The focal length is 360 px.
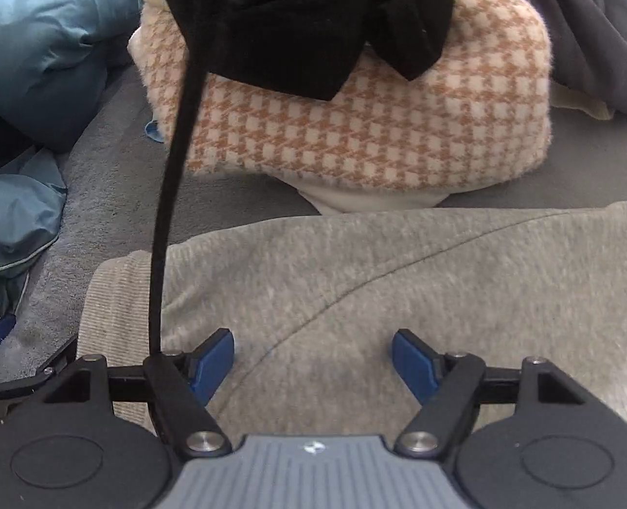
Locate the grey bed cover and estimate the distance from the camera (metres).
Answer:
(116, 191), 0.273 metres

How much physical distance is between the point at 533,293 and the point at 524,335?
0.072 feet

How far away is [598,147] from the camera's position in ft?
0.705

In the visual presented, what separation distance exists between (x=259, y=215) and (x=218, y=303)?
0.267ft

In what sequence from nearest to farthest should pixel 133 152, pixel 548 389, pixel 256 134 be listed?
pixel 548 389 → pixel 256 134 → pixel 133 152

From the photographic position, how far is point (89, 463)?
0.047 meters

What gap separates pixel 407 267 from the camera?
176 millimetres

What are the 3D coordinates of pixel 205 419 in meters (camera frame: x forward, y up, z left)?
(0.068, -0.035, 0.023)

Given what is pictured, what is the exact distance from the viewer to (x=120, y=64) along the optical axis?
39.7 cm

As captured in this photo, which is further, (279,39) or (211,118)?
(211,118)

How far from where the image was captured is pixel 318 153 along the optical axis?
0.194m

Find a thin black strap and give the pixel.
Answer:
[174, 191]

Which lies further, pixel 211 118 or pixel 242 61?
pixel 211 118

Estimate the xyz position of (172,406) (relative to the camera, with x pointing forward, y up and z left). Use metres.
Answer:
(0.072, -0.034, 0.031)

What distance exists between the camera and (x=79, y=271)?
23.1 cm

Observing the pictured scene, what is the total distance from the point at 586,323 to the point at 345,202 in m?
0.154

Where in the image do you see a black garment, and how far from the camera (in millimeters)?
(300, 1), 121 millimeters

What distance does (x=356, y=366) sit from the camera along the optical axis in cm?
16.0

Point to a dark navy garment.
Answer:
(602, 16)

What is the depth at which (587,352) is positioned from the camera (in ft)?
0.453

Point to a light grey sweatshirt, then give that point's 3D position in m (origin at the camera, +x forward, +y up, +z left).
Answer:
(407, 298), at (0.170, -0.021, -0.045)

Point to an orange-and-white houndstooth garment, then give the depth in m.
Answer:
(359,128), 0.190 m

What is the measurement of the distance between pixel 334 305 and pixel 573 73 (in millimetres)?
234
